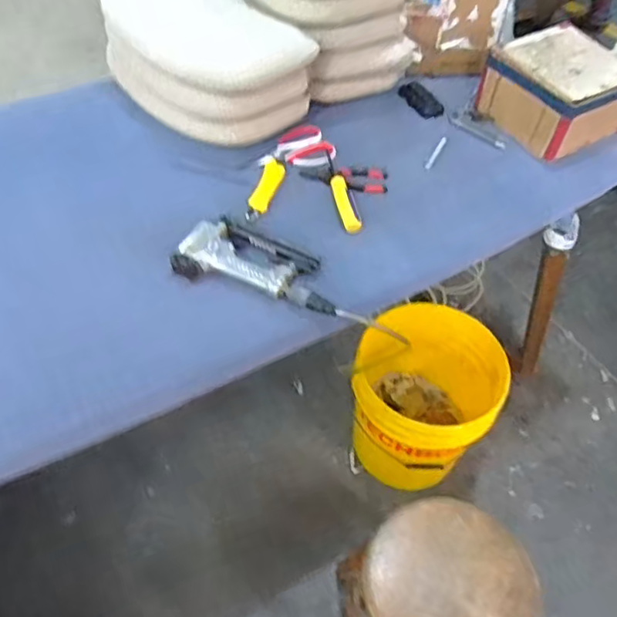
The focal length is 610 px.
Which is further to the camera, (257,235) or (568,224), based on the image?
(568,224)

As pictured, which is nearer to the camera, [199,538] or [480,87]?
[480,87]

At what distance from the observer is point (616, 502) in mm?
1543

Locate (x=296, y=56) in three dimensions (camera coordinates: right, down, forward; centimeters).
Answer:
(-2.0, -42.2, 101.6)

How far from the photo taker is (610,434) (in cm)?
166.8

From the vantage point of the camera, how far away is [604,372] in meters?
1.773

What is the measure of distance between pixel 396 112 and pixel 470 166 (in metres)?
0.228

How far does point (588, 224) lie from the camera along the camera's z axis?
2163mm

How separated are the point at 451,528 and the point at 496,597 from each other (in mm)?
117

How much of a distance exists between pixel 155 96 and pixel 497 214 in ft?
2.114

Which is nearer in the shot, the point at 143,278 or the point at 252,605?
the point at 143,278

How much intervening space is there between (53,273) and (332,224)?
1.461ft

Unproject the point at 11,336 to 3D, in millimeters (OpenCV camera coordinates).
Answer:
(-421, 40, 857)

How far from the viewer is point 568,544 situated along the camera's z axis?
145.9 centimetres

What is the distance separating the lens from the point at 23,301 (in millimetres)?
889

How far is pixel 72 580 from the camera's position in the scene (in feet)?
4.472

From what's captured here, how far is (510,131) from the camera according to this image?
119.0 cm

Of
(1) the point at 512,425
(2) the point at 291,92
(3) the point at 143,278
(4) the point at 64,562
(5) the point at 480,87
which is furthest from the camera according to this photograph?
(1) the point at 512,425

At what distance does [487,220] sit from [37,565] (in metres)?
1.227

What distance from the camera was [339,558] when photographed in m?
1.397

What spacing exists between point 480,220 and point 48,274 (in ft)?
2.378

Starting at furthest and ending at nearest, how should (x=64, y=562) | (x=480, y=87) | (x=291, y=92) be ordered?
(x=64, y=562) → (x=480, y=87) → (x=291, y=92)

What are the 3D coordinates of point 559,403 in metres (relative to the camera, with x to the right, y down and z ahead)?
(0.705, 0.267, 1.700)
